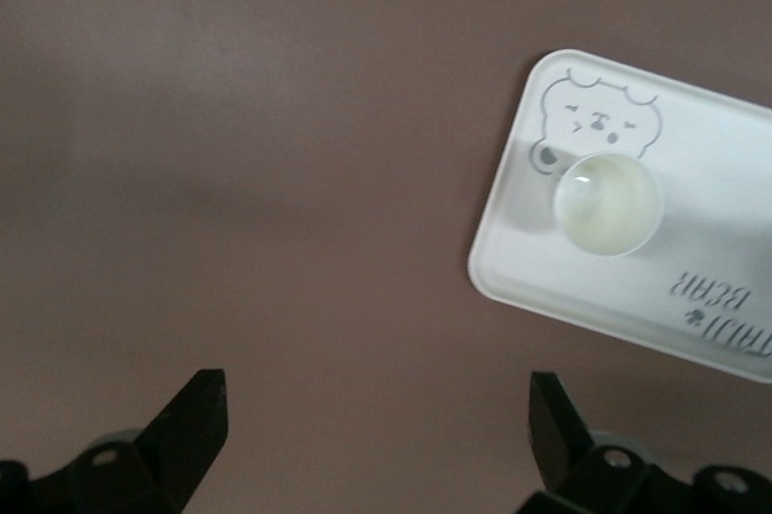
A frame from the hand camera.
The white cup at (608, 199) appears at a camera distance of 0.44 m.
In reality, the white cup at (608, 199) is 0.09 m wide.
